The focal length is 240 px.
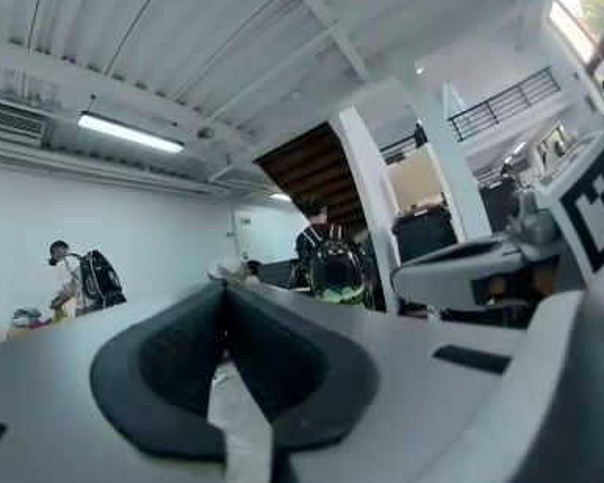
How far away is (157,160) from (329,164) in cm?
260.8

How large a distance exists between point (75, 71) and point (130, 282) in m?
2.660

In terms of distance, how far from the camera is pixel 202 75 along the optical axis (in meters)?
1.635

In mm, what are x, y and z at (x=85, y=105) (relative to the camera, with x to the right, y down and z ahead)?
(-2063, -1243, 1379)

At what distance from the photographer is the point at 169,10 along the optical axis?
90.9 centimetres

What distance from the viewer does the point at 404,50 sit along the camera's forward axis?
1.945m

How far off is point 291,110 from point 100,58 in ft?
7.040

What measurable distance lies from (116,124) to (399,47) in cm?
293.8

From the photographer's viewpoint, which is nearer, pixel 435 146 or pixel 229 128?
pixel 435 146

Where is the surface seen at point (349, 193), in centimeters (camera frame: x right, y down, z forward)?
(79.2, -75.6, 392.0)

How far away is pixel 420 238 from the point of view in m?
2.388

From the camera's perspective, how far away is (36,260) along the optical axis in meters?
1.628

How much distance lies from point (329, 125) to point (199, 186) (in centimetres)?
220.9

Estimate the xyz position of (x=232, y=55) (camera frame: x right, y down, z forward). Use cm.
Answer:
(-50.1, -155.9, 152.7)

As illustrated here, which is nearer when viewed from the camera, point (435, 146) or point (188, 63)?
point (188, 63)

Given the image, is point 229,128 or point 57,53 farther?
point 229,128

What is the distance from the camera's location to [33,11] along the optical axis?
358mm

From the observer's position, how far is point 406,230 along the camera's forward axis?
2.441 metres

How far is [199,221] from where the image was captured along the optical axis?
151.67 inches

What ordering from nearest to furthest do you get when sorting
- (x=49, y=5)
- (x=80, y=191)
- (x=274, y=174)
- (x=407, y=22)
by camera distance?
(x=49, y=5) < (x=407, y=22) < (x=80, y=191) < (x=274, y=174)

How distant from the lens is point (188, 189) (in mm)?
3526

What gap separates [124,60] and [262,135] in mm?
1934

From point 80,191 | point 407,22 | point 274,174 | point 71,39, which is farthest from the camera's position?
point 274,174
